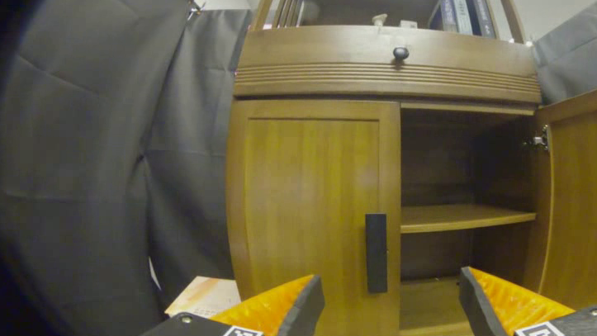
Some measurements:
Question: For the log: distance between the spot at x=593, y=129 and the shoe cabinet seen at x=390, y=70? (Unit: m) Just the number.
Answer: 0.349

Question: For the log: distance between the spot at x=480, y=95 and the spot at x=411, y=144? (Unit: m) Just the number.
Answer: 0.339

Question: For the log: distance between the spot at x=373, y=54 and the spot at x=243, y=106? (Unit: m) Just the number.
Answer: 0.244

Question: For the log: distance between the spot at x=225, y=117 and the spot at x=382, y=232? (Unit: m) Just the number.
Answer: 0.816

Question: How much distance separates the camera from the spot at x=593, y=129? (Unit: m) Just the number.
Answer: 0.186

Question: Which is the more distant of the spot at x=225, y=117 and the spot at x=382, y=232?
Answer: spot at x=225, y=117

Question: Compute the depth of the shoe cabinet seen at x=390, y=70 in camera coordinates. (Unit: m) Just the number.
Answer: 0.391

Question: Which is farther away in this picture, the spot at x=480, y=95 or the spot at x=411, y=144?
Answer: spot at x=411, y=144

